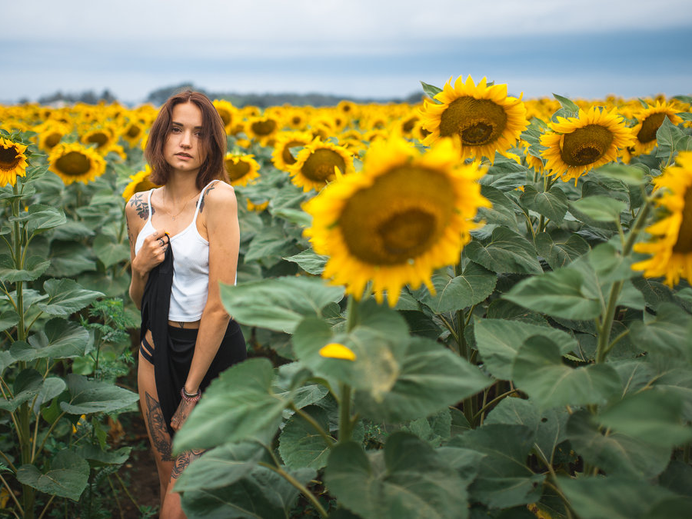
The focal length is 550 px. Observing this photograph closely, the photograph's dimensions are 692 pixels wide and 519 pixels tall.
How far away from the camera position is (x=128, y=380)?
4440 millimetres

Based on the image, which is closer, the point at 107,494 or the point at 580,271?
the point at 580,271

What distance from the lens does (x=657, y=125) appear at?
3.46 metres

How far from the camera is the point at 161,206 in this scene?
114 inches

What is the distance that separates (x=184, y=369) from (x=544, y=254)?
5.82 feet

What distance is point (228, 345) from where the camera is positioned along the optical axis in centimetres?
280

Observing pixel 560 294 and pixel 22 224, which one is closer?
pixel 560 294

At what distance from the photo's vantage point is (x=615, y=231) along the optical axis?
2.68 metres

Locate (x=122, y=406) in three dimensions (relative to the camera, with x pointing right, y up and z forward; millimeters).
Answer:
(-1058, -696, 2517)

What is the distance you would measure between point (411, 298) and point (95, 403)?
5.26 ft

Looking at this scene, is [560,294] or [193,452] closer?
[560,294]

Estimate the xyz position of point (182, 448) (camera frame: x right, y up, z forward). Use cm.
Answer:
(-28, -33, 92)

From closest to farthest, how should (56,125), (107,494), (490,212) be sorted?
1. (490,212)
2. (107,494)
3. (56,125)

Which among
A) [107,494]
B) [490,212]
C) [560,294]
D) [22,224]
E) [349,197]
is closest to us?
[349,197]

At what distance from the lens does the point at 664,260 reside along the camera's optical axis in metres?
1.20

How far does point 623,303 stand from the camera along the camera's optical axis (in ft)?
4.52

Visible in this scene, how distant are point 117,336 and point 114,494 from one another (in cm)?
99

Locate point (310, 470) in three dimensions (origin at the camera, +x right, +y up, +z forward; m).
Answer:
(-0.10, -0.57, 1.47)

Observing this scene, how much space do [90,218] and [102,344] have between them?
1.62 metres

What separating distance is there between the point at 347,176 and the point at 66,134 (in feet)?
22.3

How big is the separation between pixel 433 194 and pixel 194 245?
1.81 metres

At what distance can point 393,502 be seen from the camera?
111cm

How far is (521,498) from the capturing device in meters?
1.28
